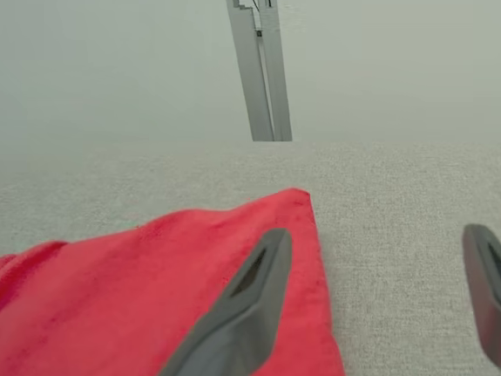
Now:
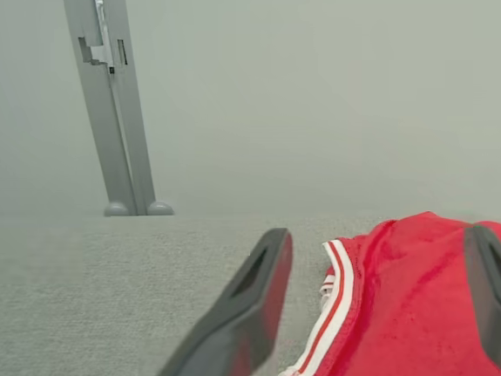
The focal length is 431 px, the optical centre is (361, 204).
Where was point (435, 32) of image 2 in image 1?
out of view
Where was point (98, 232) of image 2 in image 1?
[269, 149]
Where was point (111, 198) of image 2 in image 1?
[253, 136]
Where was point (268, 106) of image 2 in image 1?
[399, 42]
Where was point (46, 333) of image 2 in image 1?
hidden
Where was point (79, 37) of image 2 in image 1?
out of view
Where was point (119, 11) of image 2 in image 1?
out of view
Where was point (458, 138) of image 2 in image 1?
out of view
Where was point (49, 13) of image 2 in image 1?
out of view
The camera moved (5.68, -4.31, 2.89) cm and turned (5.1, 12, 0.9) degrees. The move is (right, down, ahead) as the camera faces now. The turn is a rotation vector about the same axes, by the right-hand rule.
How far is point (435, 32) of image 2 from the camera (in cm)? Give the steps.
In image 1: out of view, so can't triangulate
Estimated depth ≈ 66.9 cm
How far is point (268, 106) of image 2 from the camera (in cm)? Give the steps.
In image 1: (399, 42)
Lens distortion: small
With the camera's turn undone = (399, 42) rotated by (-5.1, -12, -0.9) degrees = (306, 84)
Disparity in x = 306 − 268 = 38 px
Pixels from centre = 306 − 361 = -55 px
Depth = (focal length × move right − pixels from centre × move ahead) / disparity = (431 × 5.68 − (-55) × 2.89) / 38 = (2448.08 − (-158.95)) / 38 = 2607.03 / 38 = 68.6 cm
